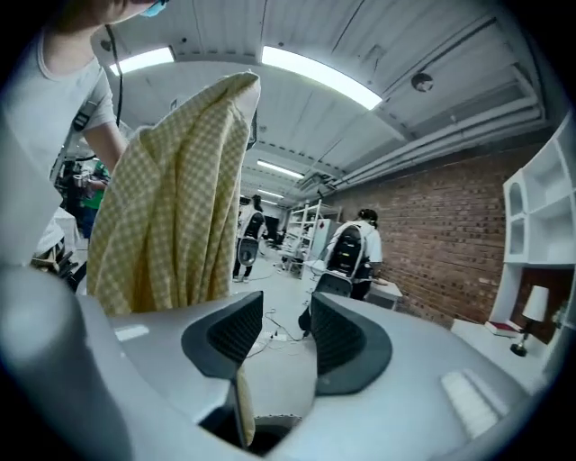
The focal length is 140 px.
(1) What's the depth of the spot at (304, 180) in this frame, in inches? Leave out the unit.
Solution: 168.2
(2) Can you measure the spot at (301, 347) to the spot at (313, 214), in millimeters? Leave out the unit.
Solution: 3465
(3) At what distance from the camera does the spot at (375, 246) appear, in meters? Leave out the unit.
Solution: 1.059
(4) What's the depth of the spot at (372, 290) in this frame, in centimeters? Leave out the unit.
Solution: 122.4
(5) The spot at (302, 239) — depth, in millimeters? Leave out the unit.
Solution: 3861
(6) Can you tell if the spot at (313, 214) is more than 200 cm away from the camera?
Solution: Yes
